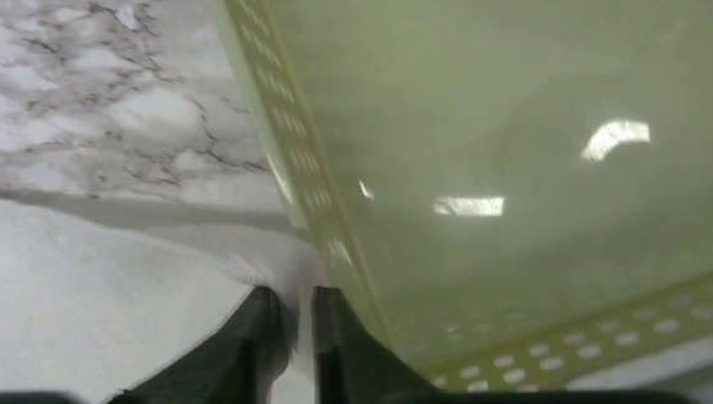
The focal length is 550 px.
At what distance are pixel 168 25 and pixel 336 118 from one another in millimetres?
90

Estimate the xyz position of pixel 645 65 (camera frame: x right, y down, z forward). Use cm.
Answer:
(12.2, -5.8, 24.2)

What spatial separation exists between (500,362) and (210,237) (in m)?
0.14

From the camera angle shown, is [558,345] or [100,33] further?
[100,33]

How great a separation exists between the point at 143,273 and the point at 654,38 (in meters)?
0.25

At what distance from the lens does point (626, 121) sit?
243 mm

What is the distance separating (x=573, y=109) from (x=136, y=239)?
0.21 m

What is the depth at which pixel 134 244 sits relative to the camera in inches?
10.07

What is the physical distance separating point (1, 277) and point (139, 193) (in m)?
0.08

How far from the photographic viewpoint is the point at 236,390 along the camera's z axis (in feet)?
0.27

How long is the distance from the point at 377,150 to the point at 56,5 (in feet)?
0.55

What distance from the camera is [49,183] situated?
25.6 centimetres

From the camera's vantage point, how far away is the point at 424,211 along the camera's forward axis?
0.810ft

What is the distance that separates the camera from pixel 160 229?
0.26 meters

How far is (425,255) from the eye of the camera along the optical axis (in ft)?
0.81

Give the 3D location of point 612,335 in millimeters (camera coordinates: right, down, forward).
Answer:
(102, 53, 222)

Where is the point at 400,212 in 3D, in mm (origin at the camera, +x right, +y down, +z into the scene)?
(19, 5, 247)

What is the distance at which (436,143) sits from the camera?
0.25 meters

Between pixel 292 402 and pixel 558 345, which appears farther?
pixel 292 402

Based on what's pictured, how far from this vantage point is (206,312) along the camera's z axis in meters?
0.26
